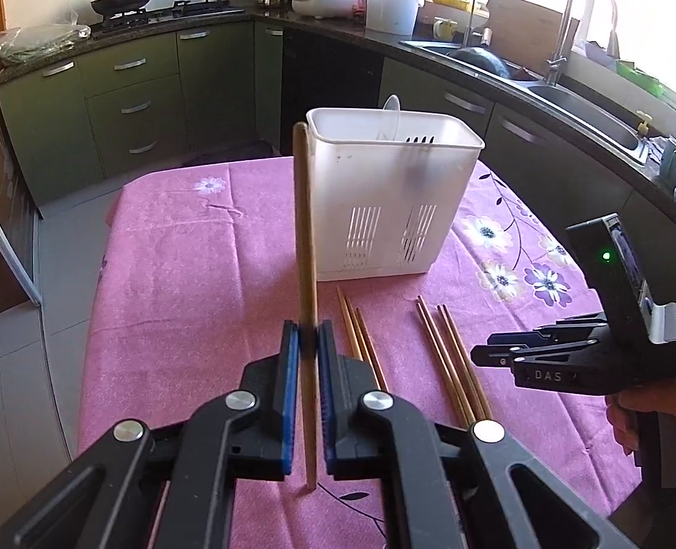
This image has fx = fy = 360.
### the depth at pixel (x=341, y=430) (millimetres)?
78 millimetres

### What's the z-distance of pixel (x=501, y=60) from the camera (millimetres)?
935 millimetres

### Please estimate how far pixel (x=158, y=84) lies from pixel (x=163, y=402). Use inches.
62.8 inches

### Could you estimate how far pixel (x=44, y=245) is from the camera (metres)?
1.224 metres

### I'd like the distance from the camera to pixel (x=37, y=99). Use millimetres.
955 millimetres

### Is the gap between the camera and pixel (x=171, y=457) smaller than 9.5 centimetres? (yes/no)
yes

